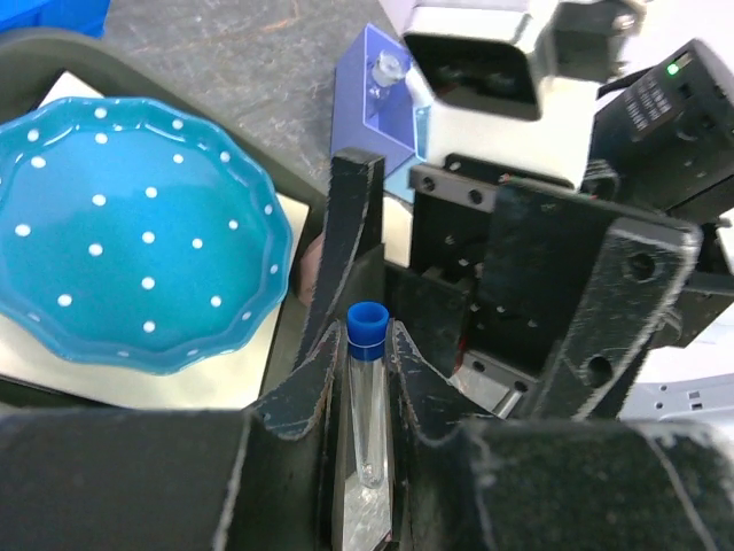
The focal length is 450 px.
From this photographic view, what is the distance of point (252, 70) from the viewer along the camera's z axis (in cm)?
49.8

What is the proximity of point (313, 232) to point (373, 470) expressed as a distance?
28.1 centimetres

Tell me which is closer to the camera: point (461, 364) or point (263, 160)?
point (461, 364)

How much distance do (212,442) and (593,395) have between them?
0.126m

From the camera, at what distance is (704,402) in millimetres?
384

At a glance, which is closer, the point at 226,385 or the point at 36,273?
the point at 36,273

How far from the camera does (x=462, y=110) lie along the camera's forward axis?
160 millimetres

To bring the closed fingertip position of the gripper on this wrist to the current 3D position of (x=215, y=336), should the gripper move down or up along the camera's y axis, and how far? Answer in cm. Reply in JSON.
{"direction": "down", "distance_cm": 2.1}

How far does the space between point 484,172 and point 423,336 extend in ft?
0.251

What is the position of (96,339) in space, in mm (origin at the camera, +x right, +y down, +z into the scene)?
(-164, 36, 263)

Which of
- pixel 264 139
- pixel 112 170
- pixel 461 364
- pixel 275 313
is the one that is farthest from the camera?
pixel 264 139

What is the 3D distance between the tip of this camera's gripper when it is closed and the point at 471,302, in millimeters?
57

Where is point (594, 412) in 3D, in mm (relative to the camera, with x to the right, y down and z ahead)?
(72, 44, 145)

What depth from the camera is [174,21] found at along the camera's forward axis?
453 millimetres

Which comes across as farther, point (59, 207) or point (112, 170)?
point (112, 170)

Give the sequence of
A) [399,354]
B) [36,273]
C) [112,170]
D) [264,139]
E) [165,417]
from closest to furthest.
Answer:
[165,417]
[399,354]
[36,273]
[112,170]
[264,139]

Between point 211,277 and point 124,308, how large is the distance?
60mm

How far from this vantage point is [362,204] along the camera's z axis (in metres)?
0.168

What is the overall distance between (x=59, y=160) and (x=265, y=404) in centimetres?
29.2

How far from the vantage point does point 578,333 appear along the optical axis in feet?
0.441

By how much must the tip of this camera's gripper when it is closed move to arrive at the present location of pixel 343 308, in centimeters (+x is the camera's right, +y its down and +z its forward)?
(-1.0, -0.7, 2.6)

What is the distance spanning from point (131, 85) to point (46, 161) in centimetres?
9.5

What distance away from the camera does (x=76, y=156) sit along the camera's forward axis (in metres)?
0.294

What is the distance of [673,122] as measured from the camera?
171 mm

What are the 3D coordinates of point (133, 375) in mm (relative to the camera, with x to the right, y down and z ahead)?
(-152, 62, 282)

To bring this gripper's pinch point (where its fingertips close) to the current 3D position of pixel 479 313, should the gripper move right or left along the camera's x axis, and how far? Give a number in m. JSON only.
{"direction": "right", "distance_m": 0.046}

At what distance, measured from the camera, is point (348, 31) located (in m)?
0.648
